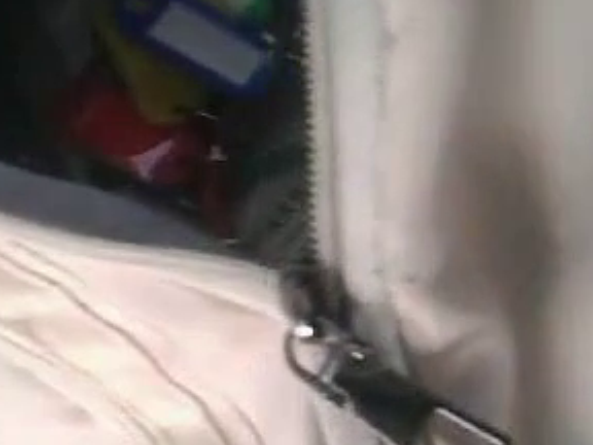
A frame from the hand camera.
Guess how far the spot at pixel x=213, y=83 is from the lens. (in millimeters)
261 millimeters
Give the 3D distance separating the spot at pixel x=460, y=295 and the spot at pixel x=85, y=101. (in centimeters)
15.5 centimeters
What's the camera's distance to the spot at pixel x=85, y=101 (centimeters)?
27.7 centimeters
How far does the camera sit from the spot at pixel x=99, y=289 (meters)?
0.200 meters
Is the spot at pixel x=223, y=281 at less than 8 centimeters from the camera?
no
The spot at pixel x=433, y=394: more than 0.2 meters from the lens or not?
no
